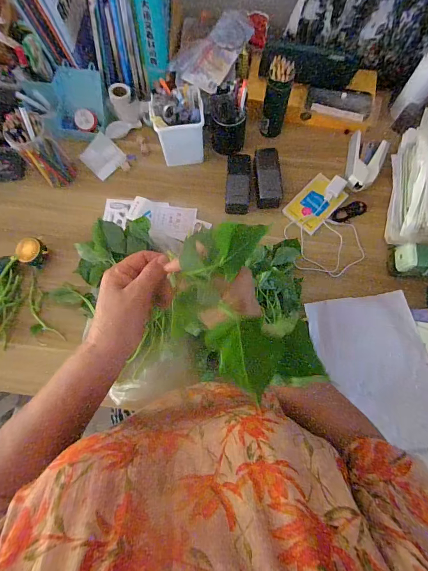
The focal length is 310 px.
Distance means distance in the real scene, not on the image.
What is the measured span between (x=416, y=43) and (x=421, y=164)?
1.059 ft

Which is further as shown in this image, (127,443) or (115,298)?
(115,298)

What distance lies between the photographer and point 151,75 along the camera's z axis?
2.349 feet

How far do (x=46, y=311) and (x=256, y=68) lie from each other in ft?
2.473

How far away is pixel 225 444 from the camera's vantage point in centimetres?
28.2

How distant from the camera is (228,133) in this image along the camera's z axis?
695 millimetres

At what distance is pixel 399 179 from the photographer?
691 millimetres

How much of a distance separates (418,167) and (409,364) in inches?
15.42

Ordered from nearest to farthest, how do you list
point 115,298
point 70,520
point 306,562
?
point 306,562 → point 70,520 → point 115,298

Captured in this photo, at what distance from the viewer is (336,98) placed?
72.9 centimetres

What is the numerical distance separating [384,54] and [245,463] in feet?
3.021

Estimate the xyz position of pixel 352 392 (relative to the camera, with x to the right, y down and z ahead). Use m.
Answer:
(0.283, 0.219, 0.637)

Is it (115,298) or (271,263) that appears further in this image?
(271,263)

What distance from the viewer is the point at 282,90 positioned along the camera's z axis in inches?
26.88

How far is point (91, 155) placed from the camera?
2.514 feet

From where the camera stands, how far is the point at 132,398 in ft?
1.945

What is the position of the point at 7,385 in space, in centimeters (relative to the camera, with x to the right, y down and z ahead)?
(-41.9, 20.4, 63.2)

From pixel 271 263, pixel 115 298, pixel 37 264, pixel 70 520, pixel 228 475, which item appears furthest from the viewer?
pixel 37 264

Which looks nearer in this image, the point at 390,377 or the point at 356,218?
the point at 390,377

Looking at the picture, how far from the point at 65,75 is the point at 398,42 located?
768 millimetres

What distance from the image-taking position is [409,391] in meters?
0.609

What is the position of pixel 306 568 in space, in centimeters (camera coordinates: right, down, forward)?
(5.9, 18.0, 19.7)

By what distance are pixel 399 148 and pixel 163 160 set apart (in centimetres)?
56.0
